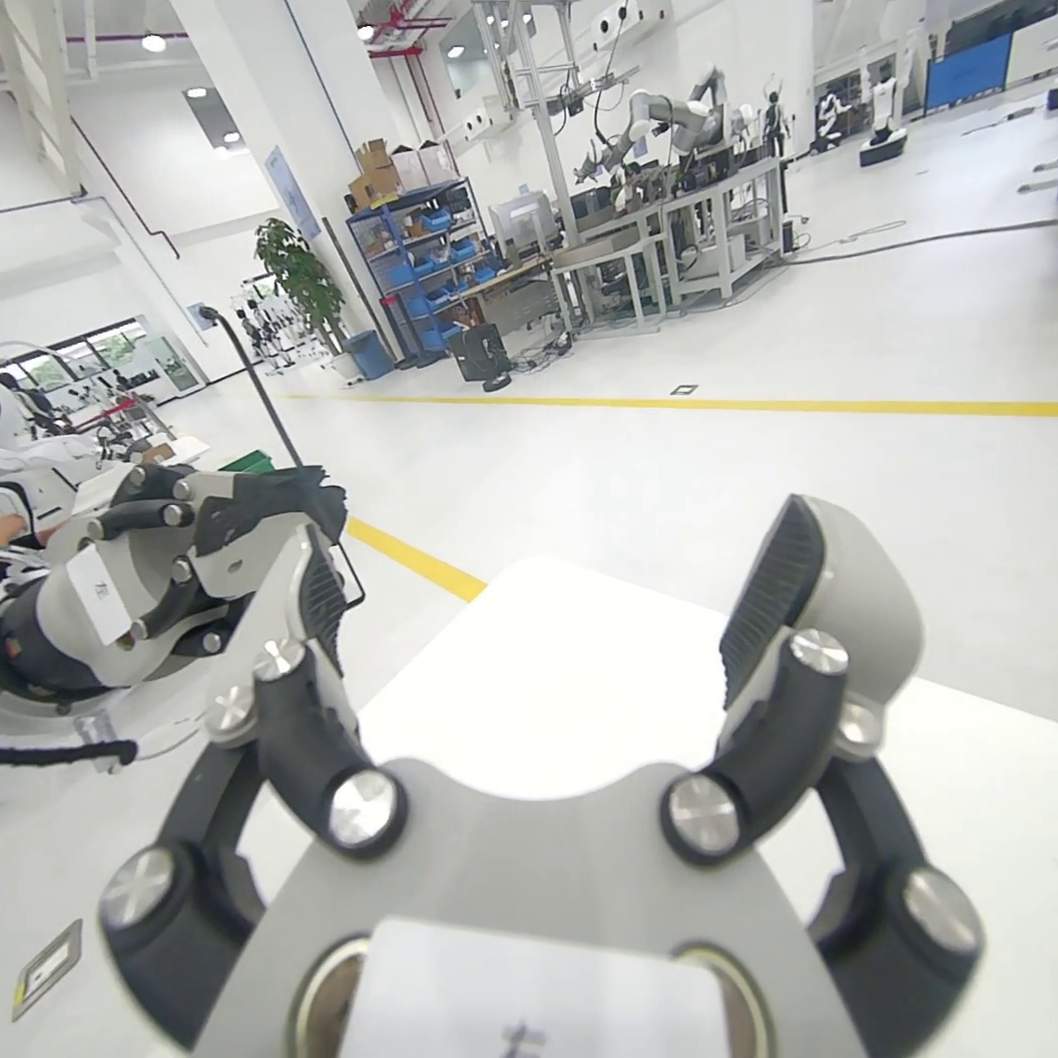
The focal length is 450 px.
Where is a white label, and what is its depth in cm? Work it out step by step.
Location: (439, 990)
Edges: (358, 988), (718, 988)
Apparent size = 718 − 358 = 360 px
Actual size ≈ 3.4 cm
Distance from the camera = focal length × actual size ÷ apparent size = 450 × 3.4 ÷ 360 = 4.2 cm
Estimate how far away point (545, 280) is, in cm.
412.9
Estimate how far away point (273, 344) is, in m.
5.974
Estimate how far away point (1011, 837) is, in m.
0.258
